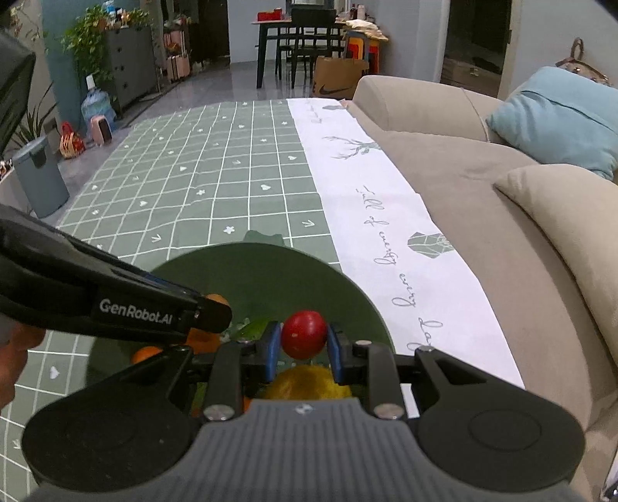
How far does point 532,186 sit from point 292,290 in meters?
0.42

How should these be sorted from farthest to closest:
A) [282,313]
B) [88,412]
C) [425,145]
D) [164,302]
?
[425,145] → [282,313] → [164,302] → [88,412]

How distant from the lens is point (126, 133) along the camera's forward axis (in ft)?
5.95

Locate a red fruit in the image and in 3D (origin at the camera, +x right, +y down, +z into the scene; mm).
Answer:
(304, 334), at (-1, 34, 133)

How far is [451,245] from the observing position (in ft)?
1.11

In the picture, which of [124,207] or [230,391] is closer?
[230,391]

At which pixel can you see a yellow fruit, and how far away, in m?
[307, 382], 0.165 m

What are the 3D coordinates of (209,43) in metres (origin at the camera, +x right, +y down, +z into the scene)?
(-1.679, -3.813, 3.838)

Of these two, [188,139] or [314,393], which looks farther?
[188,139]

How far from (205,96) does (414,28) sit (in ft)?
6.68

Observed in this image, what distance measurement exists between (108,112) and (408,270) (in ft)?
8.56

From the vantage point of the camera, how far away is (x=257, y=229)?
35.1cm

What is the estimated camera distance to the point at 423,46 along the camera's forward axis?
64.08 inches

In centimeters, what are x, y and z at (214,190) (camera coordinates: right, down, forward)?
(-13.6, -10.5, 41.2)

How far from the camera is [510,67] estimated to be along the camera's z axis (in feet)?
5.29

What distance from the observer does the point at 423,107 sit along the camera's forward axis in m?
0.67

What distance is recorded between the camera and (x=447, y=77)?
2.40 m

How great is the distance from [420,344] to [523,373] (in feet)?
0.40

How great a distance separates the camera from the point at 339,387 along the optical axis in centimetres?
16.7
